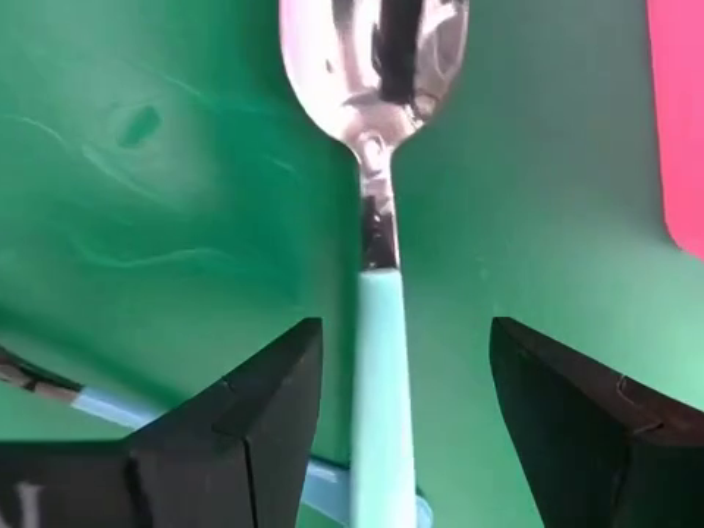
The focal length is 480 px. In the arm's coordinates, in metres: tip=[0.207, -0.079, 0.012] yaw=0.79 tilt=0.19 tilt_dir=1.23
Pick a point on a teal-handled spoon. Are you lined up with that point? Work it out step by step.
Teal-handled spoon: pixel (379, 220)
Going straight down, the gripper lands at: (409, 326)
Offset right in the picture ≈ -0.008 m
Offset up in the picture ≈ 0.026 m
Picture right, in the arm's axes = (cos(yaw), sin(yaw)) = (cos(0.79), sin(0.79)) = (0.704, 0.710)
Picture up, in the arm's axes = (-sin(yaw), cos(yaw)) = (-0.710, 0.704)
Move = offset right × picture right + offset up × picture up = -0.008 × (0.704, 0.710) + 0.026 × (-0.710, 0.704) = (-0.024, 0.013) m
Goal = tip + move = (0.207, -0.079) + (-0.024, 0.013) = (0.183, -0.066) m
Length of the move = √((-0.024)² + 0.013²) = 0.027 m
Lined up (within 0.02 m)? 0.027 ≥ 0.02, so no
